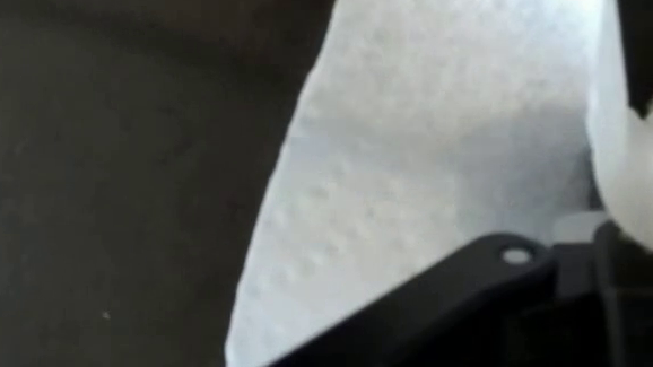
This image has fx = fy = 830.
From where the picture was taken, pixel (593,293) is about 11.1 centimetres away.
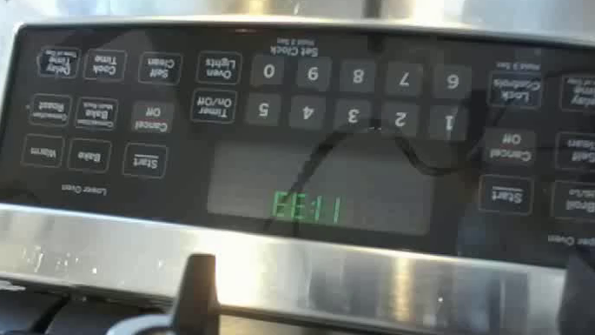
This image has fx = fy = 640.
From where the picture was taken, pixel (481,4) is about 26.4 centimetres away.
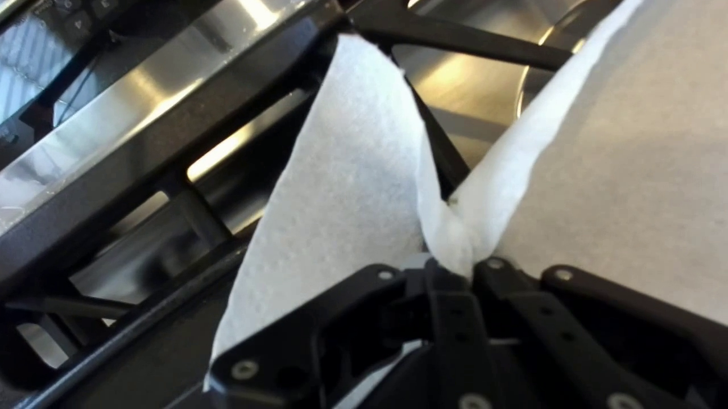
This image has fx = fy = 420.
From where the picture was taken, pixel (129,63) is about 21.9 centimetres away.
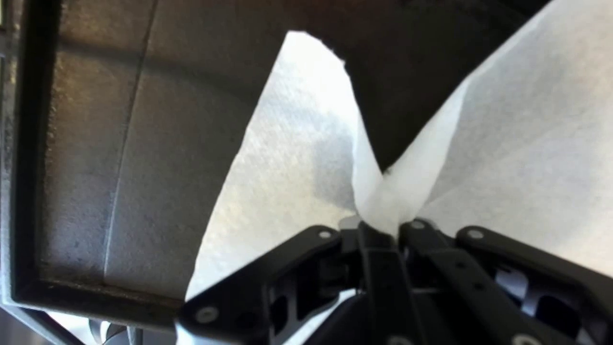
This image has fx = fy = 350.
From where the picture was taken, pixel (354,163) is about 15.2 centimetres away.
